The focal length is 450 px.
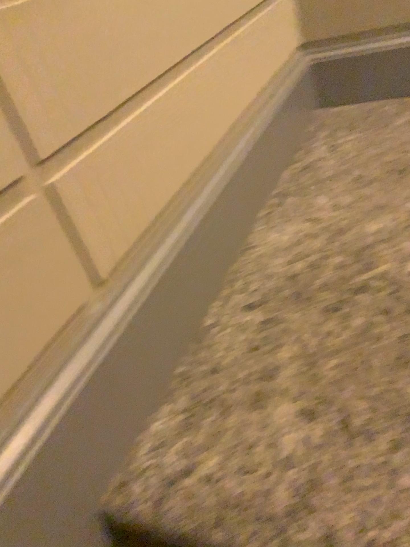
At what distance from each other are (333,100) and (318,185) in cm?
96

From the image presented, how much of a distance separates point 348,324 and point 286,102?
1.25 metres

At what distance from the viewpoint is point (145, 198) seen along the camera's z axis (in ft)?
3.83

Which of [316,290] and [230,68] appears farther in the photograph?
[230,68]

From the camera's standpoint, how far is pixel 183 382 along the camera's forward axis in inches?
47.5

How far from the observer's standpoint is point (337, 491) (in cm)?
88

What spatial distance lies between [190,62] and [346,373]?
0.99 m

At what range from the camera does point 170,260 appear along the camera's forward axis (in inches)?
47.2

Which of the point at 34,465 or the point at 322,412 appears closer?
the point at 34,465

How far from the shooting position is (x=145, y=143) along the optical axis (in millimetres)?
1163

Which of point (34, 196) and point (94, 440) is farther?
point (94, 440)

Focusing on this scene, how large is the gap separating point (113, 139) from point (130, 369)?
1.75 ft

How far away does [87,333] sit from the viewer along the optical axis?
3.33 ft

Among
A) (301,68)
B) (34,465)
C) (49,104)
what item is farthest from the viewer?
(301,68)

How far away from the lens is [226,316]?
4.49ft

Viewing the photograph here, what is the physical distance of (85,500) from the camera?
0.95m

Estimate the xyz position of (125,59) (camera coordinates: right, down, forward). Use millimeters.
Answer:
(-186, -495, 1081)

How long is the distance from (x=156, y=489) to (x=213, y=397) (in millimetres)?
254

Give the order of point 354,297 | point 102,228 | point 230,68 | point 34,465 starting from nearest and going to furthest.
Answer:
point 34,465, point 102,228, point 354,297, point 230,68

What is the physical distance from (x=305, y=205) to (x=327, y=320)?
657mm

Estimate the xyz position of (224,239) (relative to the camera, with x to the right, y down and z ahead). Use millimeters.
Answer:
(67, -93, 1486)

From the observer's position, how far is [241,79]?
1695mm

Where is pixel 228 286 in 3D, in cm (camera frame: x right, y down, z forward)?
(8, 6, 148)
